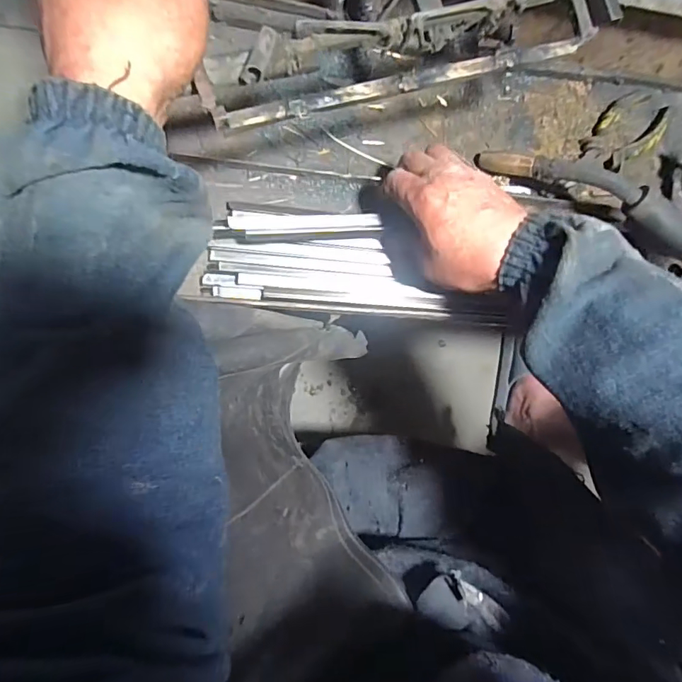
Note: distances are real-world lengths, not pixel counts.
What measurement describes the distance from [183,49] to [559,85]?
38.5 centimetres

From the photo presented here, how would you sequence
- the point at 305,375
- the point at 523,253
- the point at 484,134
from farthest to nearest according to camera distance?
1. the point at 305,375
2. the point at 484,134
3. the point at 523,253

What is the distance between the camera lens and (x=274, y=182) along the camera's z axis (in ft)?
1.373

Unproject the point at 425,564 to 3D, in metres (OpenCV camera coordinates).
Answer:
(0.074, 0.195, 0.424)

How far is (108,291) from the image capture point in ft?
0.677

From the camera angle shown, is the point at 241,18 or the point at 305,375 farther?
the point at 305,375

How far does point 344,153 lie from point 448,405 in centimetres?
51.8

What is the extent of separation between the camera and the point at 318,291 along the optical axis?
16.10 inches

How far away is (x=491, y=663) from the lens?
0.254 m

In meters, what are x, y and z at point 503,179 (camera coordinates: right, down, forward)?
(0.150, -0.149, 0.447)

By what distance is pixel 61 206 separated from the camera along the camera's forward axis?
0.198 m

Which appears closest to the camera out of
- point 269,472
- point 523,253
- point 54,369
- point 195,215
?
point 54,369

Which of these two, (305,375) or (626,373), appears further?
(305,375)

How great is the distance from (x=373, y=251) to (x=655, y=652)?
0.372m

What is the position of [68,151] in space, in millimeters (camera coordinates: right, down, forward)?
(-108, -75, 193)

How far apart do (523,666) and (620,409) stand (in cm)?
14.8

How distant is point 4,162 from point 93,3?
0.078m

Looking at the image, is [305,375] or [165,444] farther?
[305,375]

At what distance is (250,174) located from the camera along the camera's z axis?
0.415m

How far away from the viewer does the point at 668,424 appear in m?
0.256

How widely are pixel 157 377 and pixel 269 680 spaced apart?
236mm

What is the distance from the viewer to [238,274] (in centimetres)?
39.0

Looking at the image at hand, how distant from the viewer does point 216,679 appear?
0.696 ft
